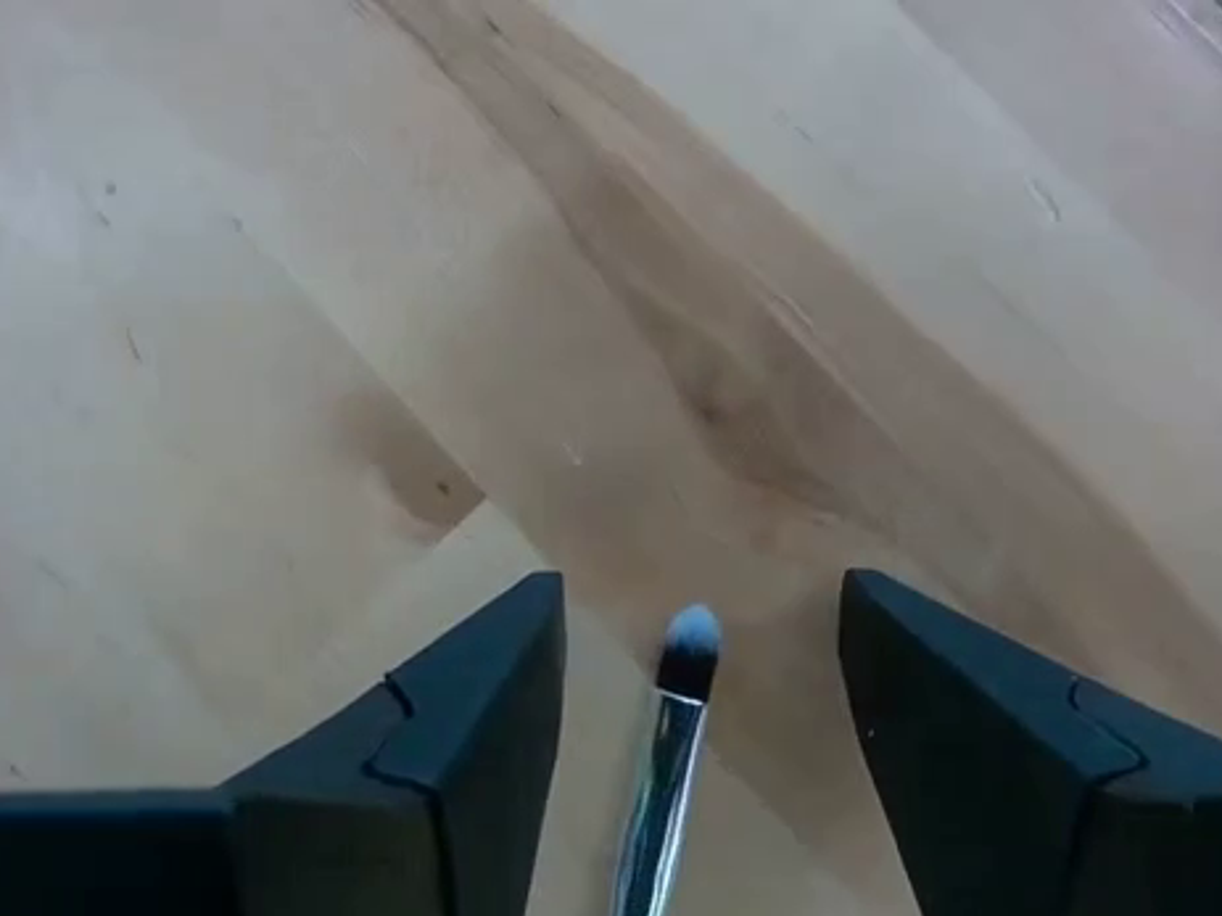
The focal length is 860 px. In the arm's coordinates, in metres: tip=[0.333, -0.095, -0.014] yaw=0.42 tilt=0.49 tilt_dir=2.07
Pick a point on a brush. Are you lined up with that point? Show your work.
Brush: pixel (653, 840)
Going straight down, the gripper lands at: (723, 612)
Error right in the image ≈ -0.009 m
Error up in the image ≈ -0.027 m
Image right, in the arm's axes = (cos(yaw), sin(yaw)) = (cos(0.42), sin(0.42)) = (0.913, 0.408)
Image up, in the arm's axes = (-sin(yaw), cos(yaw)) = (-0.408, 0.913)
Move = error right × image right + error up × image up = -0.009 × (0.913, 0.408) + (-0.027) × (-0.408, 0.913) = (0.003, -0.028) m
Target = tip + move = (0.333, -0.095) + (0.003, -0.028) = (0.336, -0.123) m
Distance to move = √(0.003² + (-0.028)²) = 0.028 m
Lined up (within 0.02 m)? 0.028 ≥ 0.02, so no
